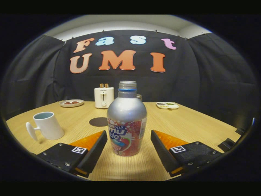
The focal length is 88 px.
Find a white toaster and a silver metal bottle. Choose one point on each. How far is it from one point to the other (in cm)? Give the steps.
White toaster: at (104, 96), depth ≈ 60.2 cm
Silver metal bottle: at (127, 119), depth ≈ 13.4 cm
Difference in the image plane ≈ 16.7 cm
Depth difference = 60.2 - 13.4 = 46.8 cm
Straight-line distance = √(difference in the image plane² + depth difference²) = √(16.7² + 46.8²) = 49.7 cm
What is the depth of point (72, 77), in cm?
83.2
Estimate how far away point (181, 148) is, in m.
0.07
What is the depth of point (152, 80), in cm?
82.1
